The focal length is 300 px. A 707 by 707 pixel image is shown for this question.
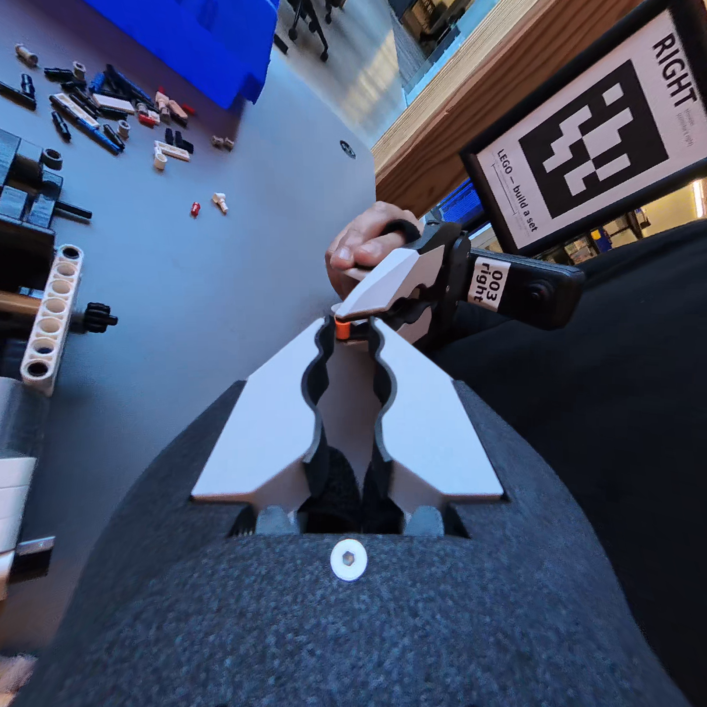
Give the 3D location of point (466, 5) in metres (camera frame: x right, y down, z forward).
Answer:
(1.651, -5.094, 4.340)

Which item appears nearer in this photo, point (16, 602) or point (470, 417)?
point (470, 417)

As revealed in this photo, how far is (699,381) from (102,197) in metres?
0.386

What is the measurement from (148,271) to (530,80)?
770 mm

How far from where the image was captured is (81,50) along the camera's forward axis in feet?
0.731

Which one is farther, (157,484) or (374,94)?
(374,94)

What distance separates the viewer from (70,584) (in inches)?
4.94

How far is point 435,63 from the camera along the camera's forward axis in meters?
4.015

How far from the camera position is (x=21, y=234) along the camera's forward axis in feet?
0.336

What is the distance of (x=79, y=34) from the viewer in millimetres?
227

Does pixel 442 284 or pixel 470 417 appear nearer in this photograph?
pixel 470 417

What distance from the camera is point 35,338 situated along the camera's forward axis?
0.100 m

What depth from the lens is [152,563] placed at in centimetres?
5.2

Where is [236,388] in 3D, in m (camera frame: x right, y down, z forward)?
(-0.037, 0.011, 0.093)

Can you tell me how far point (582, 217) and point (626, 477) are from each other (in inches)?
20.04

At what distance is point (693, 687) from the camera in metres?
0.139

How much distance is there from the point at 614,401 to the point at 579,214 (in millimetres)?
464

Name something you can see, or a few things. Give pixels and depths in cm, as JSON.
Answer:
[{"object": "blue bin", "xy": [199, 42], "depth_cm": 26.1}, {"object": "black gear", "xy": [97, 317], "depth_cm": 12.7}, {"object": "grey bench", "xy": [229, 267], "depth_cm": 24.1}]
